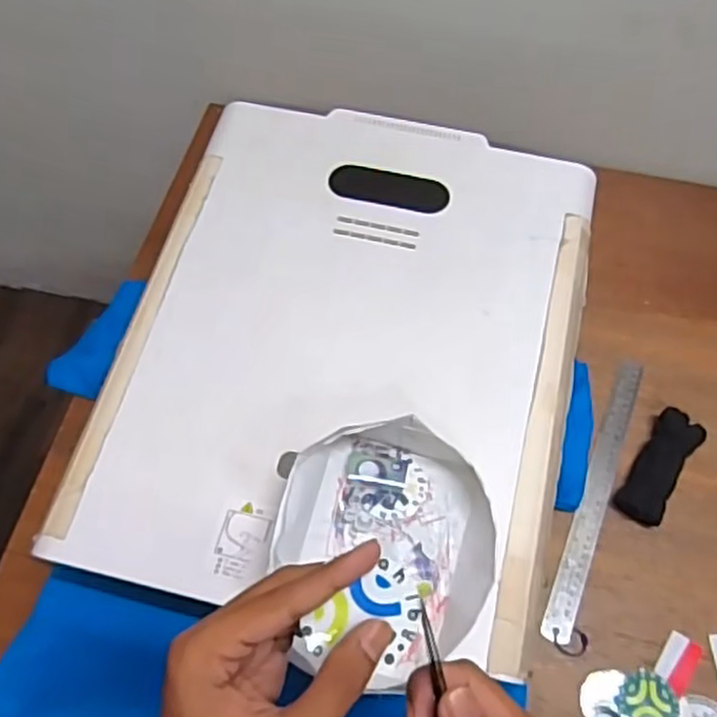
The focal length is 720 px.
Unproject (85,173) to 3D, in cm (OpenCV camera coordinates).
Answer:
(-68.4, -46.2, 180.3)

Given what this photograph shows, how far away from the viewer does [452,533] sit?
57.5cm

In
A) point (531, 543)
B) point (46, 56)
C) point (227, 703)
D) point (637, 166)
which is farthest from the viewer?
point (46, 56)

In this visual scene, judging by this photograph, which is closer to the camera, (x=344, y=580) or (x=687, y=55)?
(x=344, y=580)

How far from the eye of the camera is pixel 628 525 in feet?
2.447

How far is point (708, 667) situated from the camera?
0.690 m

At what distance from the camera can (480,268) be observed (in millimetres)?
683

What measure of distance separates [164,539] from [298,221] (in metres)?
0.328

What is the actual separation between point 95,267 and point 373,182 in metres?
1.327

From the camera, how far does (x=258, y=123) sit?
0.767 metres

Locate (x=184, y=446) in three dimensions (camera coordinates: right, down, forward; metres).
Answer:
(-0.149, 0.075, 0.616)

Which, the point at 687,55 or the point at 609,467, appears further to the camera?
the point at 687,55

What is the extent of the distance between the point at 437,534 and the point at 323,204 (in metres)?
0.346

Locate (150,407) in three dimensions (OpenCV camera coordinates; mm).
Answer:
(-182, 43, 629)

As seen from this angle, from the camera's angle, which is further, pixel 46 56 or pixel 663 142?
pixel 46 56

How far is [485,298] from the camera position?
0.671 m

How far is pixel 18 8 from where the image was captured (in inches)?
60.75

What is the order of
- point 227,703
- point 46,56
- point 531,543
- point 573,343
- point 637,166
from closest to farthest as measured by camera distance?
point 227,703 < point 531,543 < point 573,343 < point 637,166 < point 46,56

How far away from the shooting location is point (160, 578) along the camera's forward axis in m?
0.574

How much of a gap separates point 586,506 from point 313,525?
0.328 m

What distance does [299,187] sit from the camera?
0.734 meters

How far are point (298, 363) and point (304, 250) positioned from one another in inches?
4.81

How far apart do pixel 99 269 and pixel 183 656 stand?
1.707 m
